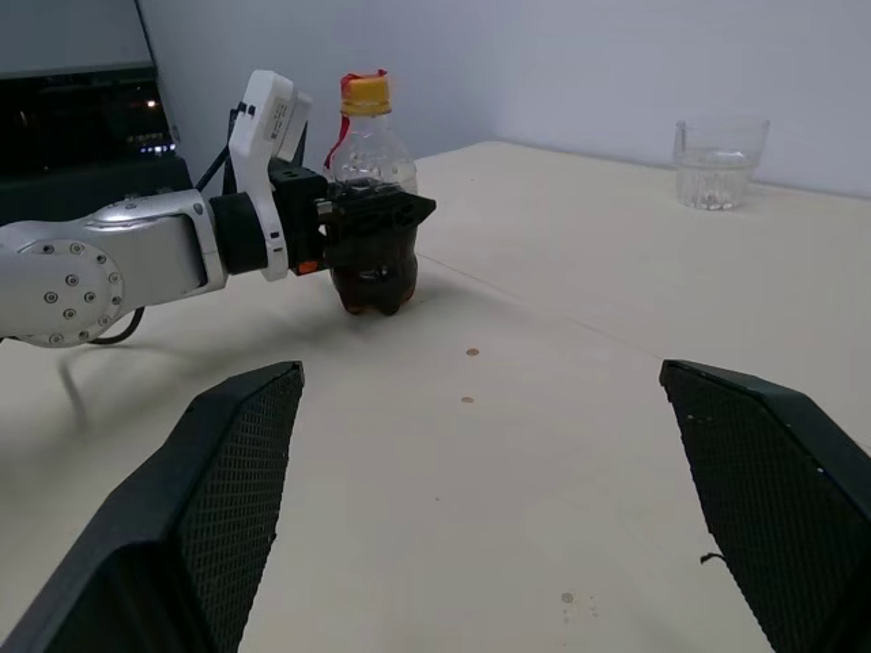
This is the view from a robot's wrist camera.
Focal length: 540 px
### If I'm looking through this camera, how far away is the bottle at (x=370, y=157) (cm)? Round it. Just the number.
37

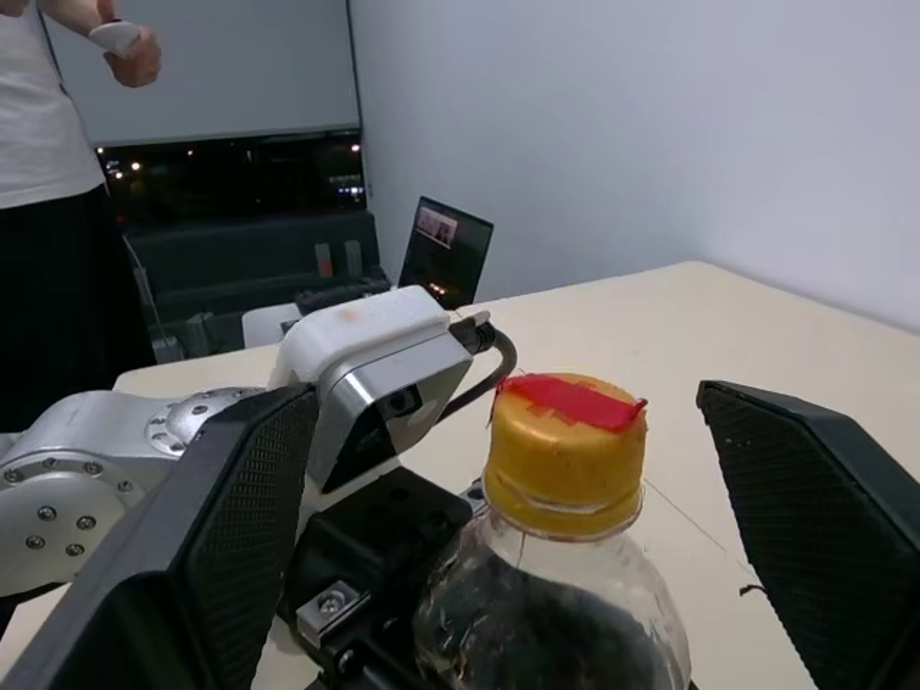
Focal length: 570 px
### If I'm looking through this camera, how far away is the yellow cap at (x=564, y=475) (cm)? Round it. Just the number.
9

